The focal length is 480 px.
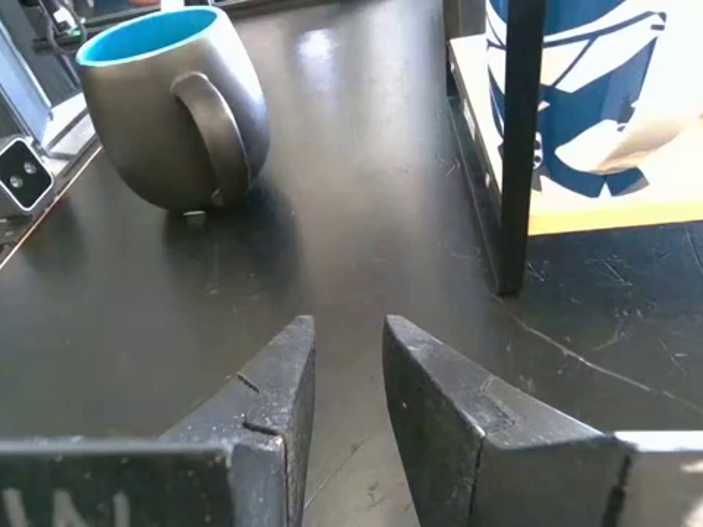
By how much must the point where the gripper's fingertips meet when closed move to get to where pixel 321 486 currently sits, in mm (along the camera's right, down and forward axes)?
(-13, 62, 61)

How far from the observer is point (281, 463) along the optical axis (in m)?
0.06

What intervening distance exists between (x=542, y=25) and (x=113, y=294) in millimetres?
242

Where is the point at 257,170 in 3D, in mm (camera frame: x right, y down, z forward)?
(-58, -57, 289)

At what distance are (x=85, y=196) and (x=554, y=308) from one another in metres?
0.33

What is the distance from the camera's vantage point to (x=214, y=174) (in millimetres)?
253

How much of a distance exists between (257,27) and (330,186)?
40.2 centimetres

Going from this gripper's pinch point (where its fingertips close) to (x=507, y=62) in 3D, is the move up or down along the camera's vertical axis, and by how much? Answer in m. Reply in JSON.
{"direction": "up", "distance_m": 0.083}

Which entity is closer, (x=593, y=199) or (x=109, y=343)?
(x=593, y=199)

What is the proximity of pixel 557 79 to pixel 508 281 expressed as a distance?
8.9 centimetres

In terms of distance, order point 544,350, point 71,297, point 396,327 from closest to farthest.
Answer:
point 396,327 < point 544,350 < point 71,297

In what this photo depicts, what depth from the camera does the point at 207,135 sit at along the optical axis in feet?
0.76

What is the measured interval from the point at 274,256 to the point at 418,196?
92mm

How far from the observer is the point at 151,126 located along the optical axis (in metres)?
0.24

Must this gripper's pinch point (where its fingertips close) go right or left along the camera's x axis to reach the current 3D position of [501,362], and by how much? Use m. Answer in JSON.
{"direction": "right", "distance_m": 0.059}

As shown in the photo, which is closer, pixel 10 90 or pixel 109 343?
pixel 109 343

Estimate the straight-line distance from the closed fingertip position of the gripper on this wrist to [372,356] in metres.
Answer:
0.10

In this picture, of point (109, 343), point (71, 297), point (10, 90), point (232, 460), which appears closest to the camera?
point (232, 460)

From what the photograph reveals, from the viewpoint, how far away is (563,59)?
153 millimetres

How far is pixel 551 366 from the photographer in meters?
0.19

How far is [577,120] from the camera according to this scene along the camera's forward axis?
16.6 cm

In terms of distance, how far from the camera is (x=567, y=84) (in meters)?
0.16

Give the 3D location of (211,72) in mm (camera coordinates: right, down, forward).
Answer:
(-73, -99, 242)

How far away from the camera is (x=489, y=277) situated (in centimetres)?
23.3

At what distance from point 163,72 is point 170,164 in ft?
0.16

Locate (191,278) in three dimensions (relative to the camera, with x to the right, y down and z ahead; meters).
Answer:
(-0.090, 0.009, 0.261)

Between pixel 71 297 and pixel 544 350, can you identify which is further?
pixel 71 297
